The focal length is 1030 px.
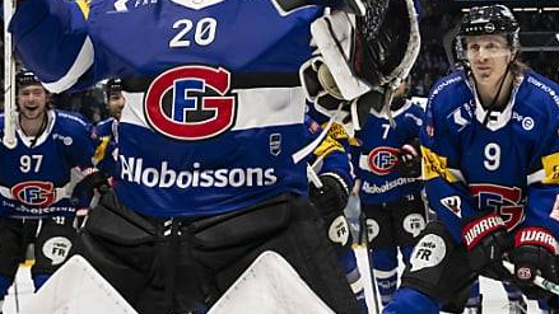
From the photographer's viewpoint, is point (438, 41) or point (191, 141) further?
point (438, 41)

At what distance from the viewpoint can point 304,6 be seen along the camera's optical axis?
225 cm

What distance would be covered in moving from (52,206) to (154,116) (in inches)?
120

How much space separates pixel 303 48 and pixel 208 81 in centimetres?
24

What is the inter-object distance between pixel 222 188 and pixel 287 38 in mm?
375

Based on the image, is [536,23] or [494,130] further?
[536,23]

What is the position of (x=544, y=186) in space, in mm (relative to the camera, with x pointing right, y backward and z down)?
(921, -3728, 100)

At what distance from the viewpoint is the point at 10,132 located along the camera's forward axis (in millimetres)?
2167

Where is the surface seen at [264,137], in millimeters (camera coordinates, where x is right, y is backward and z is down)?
(-36, -2372, -44)

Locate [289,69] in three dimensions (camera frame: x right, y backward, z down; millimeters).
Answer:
(23, -2383, -203)

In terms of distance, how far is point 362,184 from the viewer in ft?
23.6

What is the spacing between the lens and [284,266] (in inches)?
86.8

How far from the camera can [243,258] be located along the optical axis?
2283mm

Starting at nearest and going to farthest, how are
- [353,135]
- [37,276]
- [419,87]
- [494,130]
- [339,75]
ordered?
[339,75], [494,130], [37,276], [353,135], [419,87]

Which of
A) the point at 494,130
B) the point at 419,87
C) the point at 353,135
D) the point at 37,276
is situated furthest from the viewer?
the point at 419,87

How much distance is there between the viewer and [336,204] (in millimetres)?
5488

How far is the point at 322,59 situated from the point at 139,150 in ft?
1.63

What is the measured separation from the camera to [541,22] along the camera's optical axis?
28873mm

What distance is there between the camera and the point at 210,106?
2.34 meters

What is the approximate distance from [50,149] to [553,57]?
25.3m

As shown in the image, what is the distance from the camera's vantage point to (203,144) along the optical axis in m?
2.34

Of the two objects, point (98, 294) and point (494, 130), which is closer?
point (98, 294)

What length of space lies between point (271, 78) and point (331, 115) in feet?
0.53
